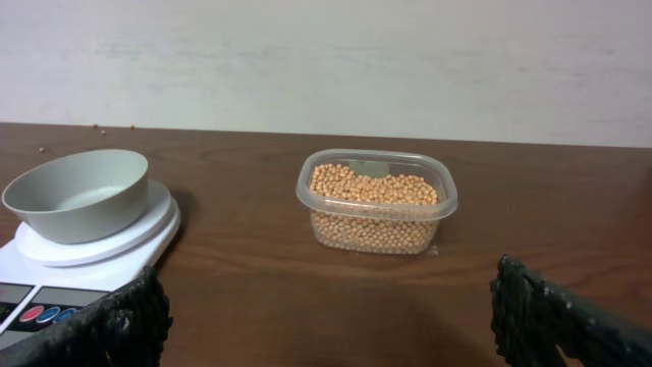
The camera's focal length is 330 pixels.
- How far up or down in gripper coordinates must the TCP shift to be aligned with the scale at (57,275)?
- down: 0.125 m
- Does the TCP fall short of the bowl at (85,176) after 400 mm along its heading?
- no
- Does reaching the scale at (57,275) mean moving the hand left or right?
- left
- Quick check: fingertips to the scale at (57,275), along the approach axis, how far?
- 0.155 m
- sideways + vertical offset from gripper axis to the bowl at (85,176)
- left: 0.262 m, then down: 0.073 m
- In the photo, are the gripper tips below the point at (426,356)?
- no
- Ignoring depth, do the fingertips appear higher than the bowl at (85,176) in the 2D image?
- no
